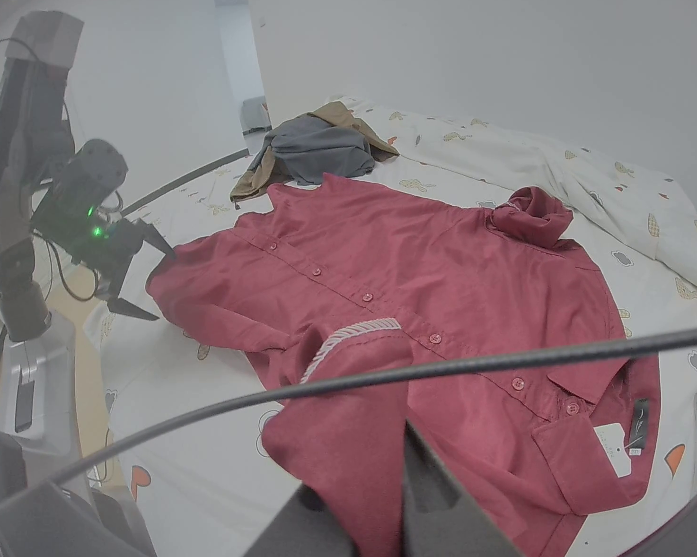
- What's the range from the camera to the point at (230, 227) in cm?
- 51.0 cm
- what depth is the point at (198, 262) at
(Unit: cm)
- 41.3 cm
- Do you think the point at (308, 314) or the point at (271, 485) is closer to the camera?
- the point at (271, 485)
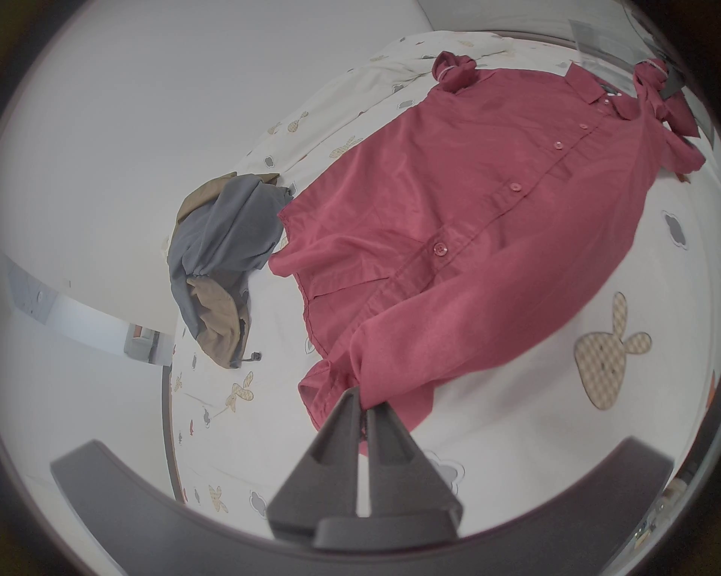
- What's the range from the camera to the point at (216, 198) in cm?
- 33.6 cm
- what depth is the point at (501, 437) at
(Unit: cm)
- 9.4 cm
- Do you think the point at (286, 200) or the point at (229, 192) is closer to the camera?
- the point at (229, 192)
